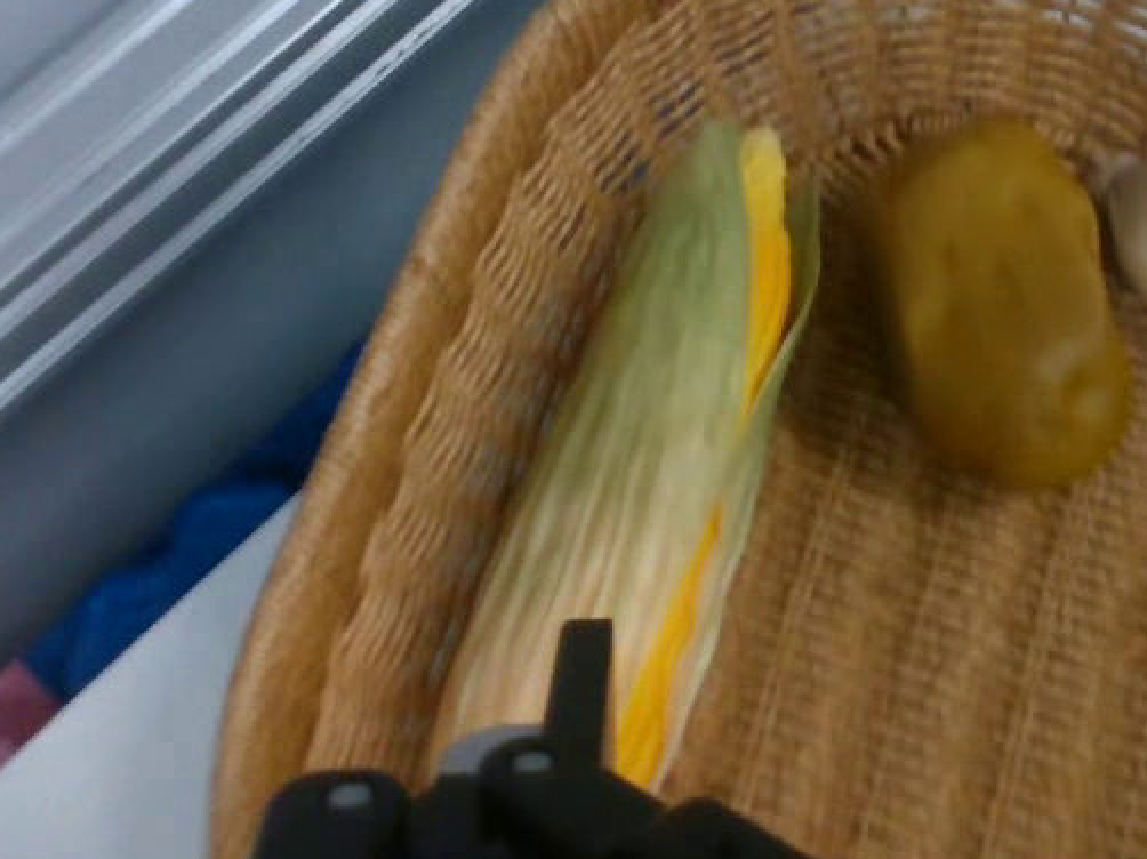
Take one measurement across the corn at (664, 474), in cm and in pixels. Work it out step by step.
True size: about 5.2 cm
Endpoints: (546, 431), (752, 506)
Size in pixels = sqrt((752 - 546)^2 + (506 - 431)^2) = 219 px
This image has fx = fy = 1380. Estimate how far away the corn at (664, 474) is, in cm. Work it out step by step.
Depth = focal length * true size / size in pixels = 1380 * 5.2 / 219 = 32.8 cm
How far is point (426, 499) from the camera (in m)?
0.324
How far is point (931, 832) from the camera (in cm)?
32.5
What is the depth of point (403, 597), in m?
0.320
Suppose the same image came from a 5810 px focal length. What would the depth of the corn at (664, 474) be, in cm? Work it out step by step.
Depth = focal length * true size / size in pixels = 5810 * 5.2 / 219 = 138.0 cm
